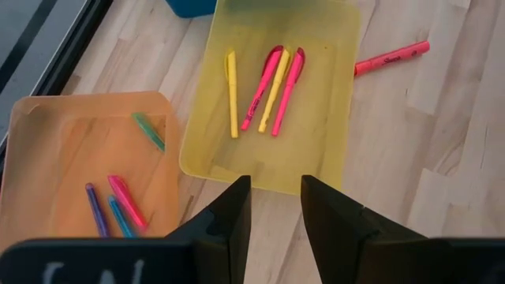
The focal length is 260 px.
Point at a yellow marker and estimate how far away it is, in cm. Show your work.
Position in the image: (233, 95)
Opposite edges: (229, 51), (235, 138)
Size in pixels = √((235 − 229)² + (138 − 51)²) = 87 px
True size ≈ 13.0 cm
Depth = focal length × true size / size in pixels = 260 × 13.0 / 87 = 38.9 cm
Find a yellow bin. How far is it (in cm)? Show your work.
Position in the image: (331, 47)
Opposite edges: (198, 82), (350, 101)
Size in pixels = √((350 − 198)² + (101 − 82)²) = 153 px
True size ≈ 22.3 cm
Depth = focal length × true size / size in pixels = 260 × 22.3 / 153 = 37.9 cm
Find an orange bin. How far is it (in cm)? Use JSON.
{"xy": [47, 150], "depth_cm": 34.6}
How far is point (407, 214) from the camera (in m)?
0.345
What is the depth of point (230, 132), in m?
0.363
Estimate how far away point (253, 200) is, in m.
0.348
